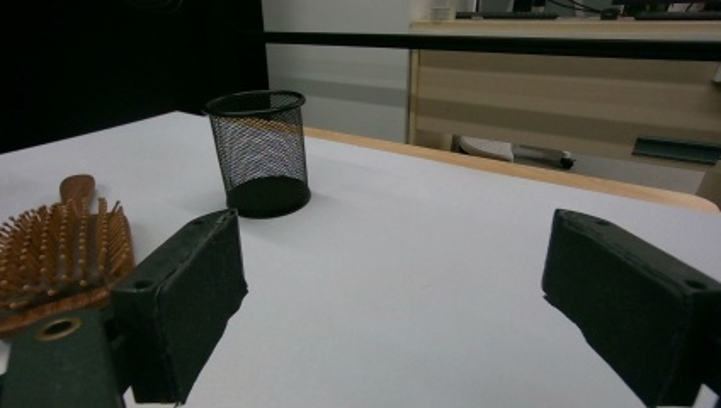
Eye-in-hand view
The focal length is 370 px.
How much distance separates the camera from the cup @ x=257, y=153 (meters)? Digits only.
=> 0.311
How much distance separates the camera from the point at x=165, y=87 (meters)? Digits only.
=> 1.501
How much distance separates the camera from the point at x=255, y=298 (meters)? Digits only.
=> 0.245
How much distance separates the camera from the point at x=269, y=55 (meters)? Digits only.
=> 1.743
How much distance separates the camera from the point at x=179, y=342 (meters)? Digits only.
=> 0.068
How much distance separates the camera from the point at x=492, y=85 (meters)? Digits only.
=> 1.354
